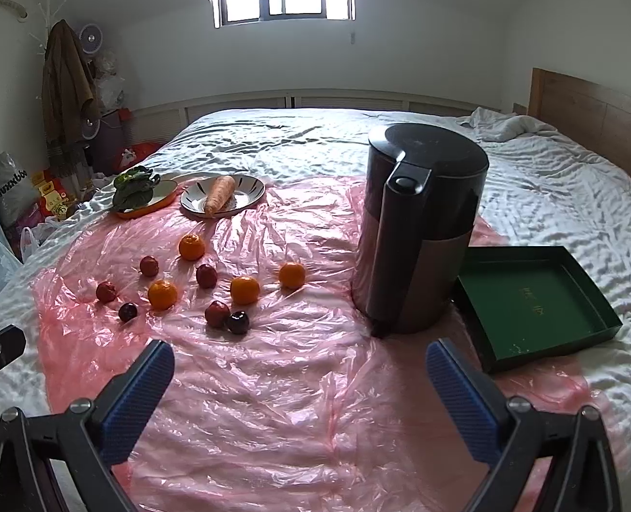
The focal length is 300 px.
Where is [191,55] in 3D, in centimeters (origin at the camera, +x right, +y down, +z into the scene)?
(-87.1, -144.2, 163.8)

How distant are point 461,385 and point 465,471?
0.20m

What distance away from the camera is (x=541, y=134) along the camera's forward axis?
0.96m

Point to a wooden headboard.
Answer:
[609, 124]

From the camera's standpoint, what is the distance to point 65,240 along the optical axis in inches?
19.98

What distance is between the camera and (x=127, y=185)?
0.58m

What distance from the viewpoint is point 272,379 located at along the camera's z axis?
286 mm

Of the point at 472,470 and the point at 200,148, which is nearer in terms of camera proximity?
the point at 472,470

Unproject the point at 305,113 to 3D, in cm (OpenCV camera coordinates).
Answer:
(-4.4, -69.2, 133.4)

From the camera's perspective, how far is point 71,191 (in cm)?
148.9

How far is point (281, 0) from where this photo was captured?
152.3 cm

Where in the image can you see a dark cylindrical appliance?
(420,225)

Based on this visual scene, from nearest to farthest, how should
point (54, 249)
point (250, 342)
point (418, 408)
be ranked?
point (418, 408) → point (250, 342) → point (54, 249)

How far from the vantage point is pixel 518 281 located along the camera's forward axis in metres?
0.42

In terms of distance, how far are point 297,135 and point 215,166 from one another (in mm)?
383

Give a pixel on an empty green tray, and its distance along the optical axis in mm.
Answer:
(536, 302), 379 mm

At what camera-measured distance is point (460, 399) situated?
8.3 cm

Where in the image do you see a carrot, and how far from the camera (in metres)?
(219, 194), 0.582 metres

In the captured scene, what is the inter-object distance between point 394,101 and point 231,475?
2.20 meters

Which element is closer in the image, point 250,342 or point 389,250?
point 389,250

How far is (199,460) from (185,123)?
2302mm
